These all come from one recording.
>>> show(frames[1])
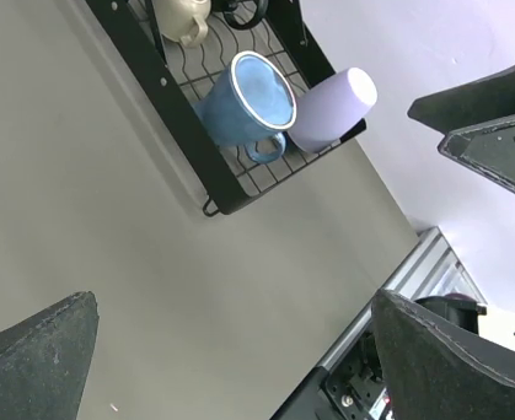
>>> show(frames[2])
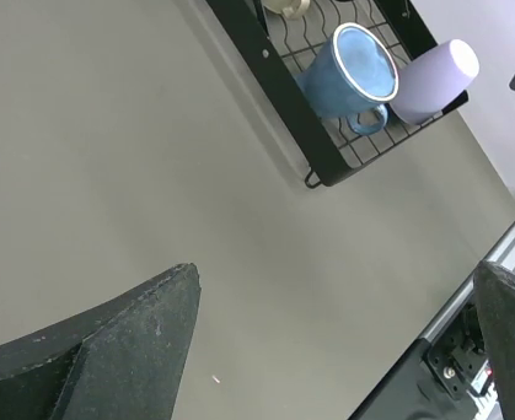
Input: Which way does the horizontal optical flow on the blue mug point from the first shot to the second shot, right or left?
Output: right
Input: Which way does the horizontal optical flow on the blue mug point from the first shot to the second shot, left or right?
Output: right
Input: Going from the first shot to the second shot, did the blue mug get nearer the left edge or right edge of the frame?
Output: right edge
